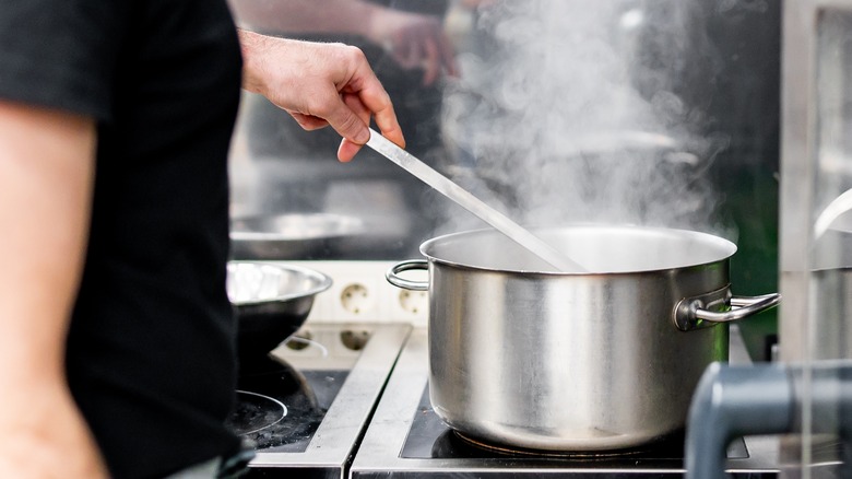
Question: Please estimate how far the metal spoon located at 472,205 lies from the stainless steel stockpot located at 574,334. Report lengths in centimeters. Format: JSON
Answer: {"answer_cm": 19}

